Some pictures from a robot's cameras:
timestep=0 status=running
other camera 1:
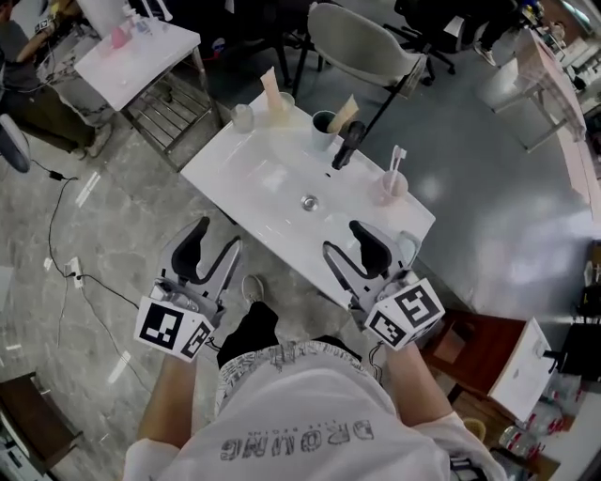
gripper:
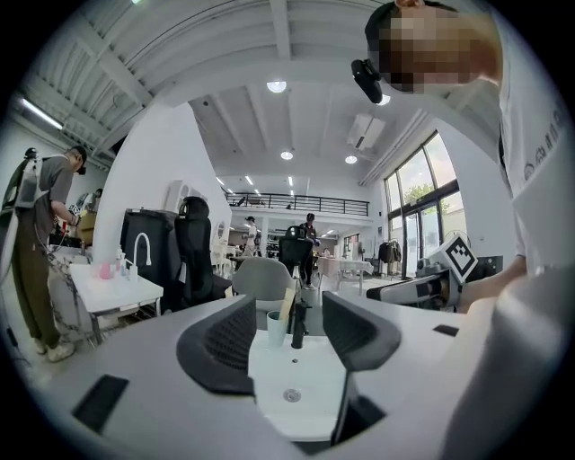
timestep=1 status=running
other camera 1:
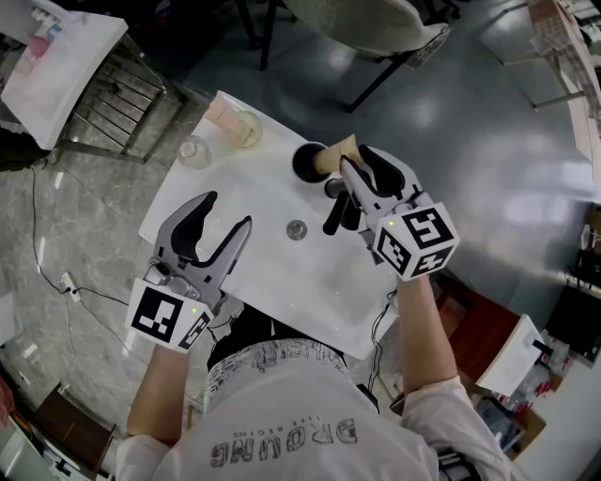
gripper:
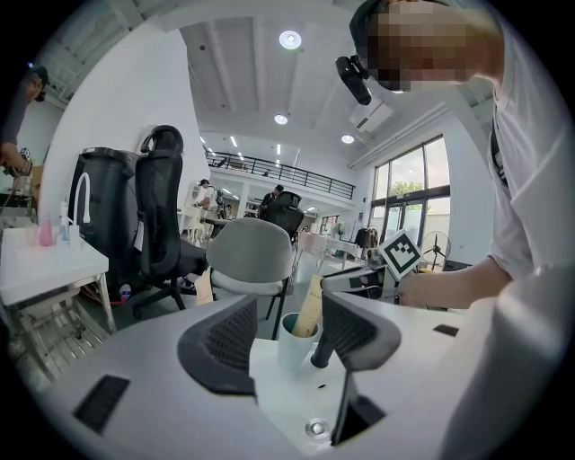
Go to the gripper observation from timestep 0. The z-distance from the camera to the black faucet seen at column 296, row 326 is 0.42 meters.
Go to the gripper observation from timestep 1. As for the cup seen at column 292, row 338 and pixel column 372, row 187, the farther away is pixel column 372, row 187.
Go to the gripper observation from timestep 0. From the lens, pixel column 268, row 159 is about 6.00 meters away.
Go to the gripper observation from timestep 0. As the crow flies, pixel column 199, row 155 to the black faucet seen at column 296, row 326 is 3.66 meters.
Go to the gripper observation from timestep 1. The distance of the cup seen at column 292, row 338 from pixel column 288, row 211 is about 1.28 meters.
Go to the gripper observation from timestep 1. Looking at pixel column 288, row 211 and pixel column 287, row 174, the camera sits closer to pixel column 288, row 211.
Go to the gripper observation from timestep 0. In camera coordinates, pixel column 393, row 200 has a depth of 4.55 meters.
